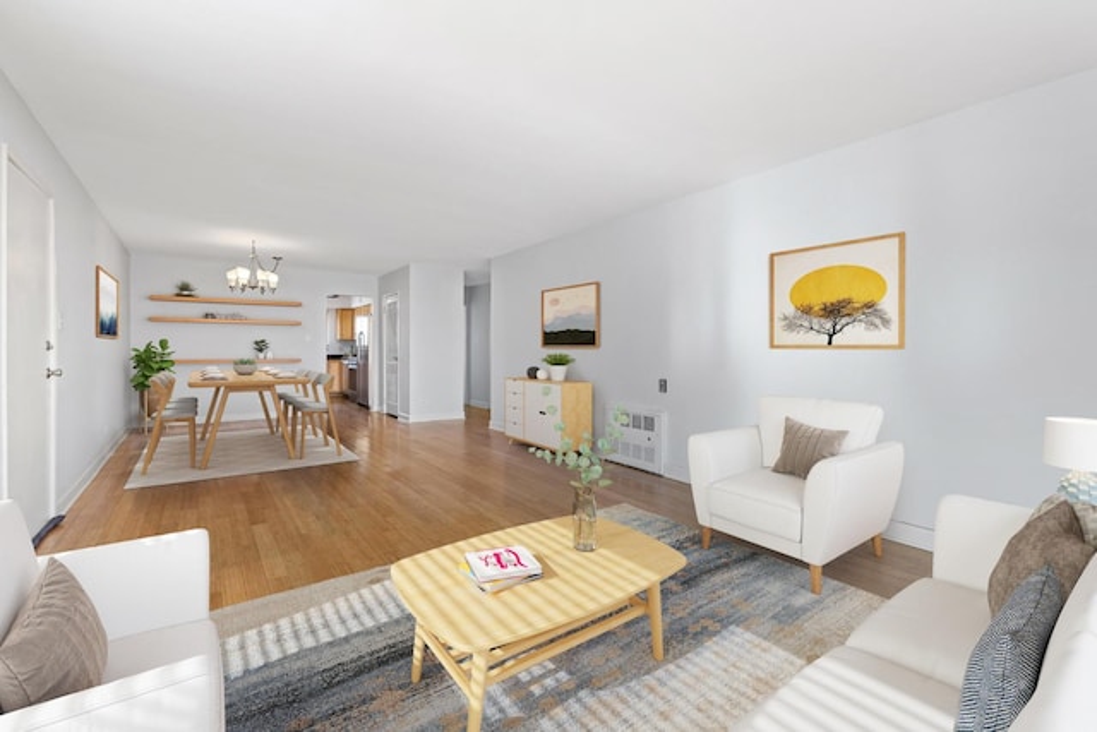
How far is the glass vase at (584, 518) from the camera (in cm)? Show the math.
Edge pixels: (584, 485), (584, 552)
True size ≈ 25.1 cm
Size in the image = 552 - 485 = 67 px
Focal length ≈ 510 px
Depth = focal length · true size / size in the image = 510 · 25.1 / 67 = 191.1 cm
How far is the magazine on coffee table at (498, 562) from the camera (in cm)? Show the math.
Edge pixels: (469, 568), (538, 559)
True size ≈ 23.3 cm
Size in the image = √((538 - 469)² + (568 - 559)²) = 70 px
Depth = focal length · true size / size in the image = 510 · 23.3 / 70 = 169.8 cm
